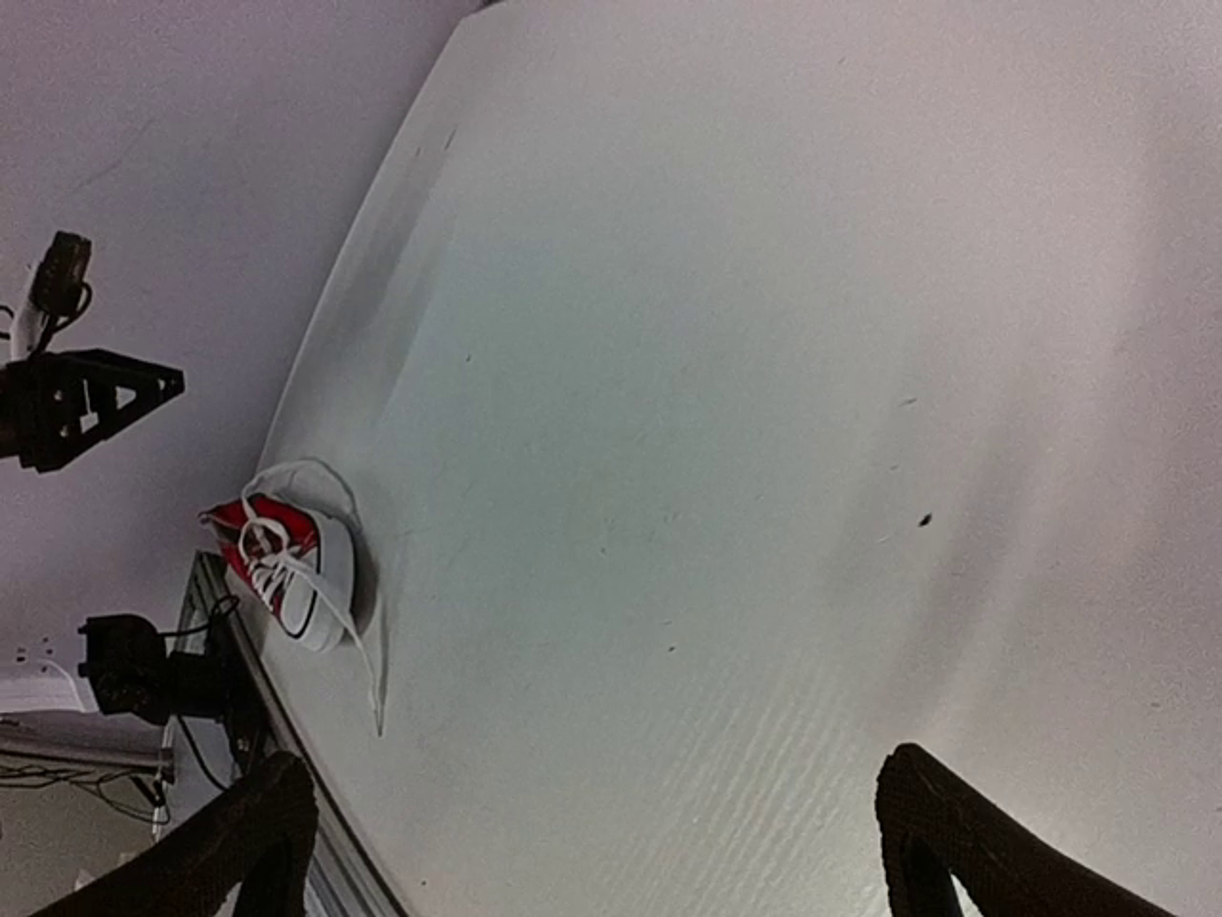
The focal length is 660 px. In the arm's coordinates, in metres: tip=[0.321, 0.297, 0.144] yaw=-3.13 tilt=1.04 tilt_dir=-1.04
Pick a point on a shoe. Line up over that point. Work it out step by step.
Shoe: pixel (291, 553)
Where the gripper would land: (876, 731)
Offset right in the picture: about -0.381 m
Offset up in the picture: about 0.114 m
Picture right, in the arm's axes = (cos(yaw), sin(yaw)) = (cos(-3.13), sin(-3.13)) = (-1.000, -0.012)
Picture up, in the arm's axes = (-sin(yaw), cos(yaw)) = (0.012, -1.000)
Move = offset right * picture right + offset up * picture up = -0.381 * (-1.000, -0.012) + 0.114 * (0.012, -1.000) = (0.382, -0.109) m
New position = tip + move = (0.321, 0.297) + (0.382, -0.109) = (0.703, 0.188) m
Distance to move = sqrt(0.382^2 + (-0.109)^2) = 0.397 m
Already lined up (within 0.02 m)? 0.397 >= 0.02, so no
